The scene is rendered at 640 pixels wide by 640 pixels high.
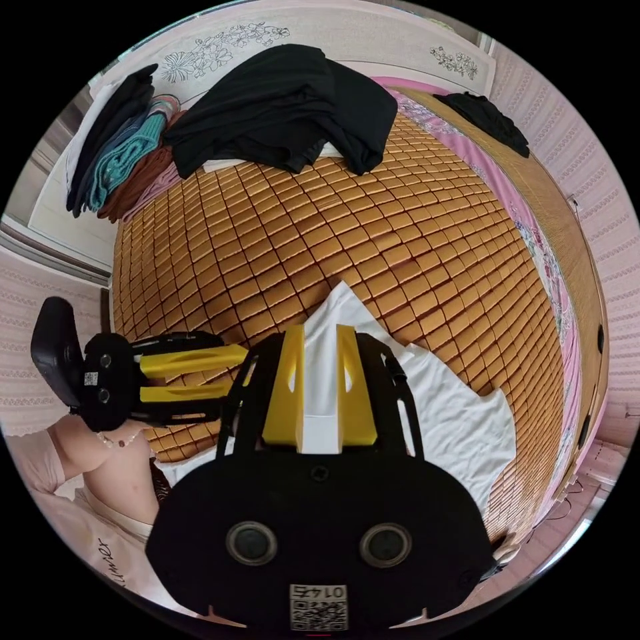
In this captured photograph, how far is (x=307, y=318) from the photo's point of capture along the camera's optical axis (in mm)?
198

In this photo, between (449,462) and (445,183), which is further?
(445,183)

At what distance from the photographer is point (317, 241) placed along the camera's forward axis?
20.7cm

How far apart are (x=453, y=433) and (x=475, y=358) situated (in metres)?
0.099

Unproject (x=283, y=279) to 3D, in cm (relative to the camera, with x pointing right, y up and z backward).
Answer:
(-3.9, 5.2, -20.4)

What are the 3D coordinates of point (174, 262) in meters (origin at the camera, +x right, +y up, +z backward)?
(-0.209, 0.092, -0.216)

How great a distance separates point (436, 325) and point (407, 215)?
0.489 ft

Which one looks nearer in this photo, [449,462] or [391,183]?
[449,462]

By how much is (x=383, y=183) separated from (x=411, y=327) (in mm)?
211

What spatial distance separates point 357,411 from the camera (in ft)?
0.220

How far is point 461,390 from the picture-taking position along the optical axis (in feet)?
0.593

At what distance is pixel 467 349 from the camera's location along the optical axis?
7.33 inches

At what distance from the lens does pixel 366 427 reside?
6.1 centimetres

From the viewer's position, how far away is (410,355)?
0.617 ft

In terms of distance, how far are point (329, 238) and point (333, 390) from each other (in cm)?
17.1

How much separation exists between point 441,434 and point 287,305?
0.790 ft

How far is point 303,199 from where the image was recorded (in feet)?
0.710

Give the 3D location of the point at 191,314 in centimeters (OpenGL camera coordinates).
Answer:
(-16.0, 1.5, -20.4)

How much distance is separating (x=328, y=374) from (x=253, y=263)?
153mm

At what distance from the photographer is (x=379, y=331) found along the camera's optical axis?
0.192 metres
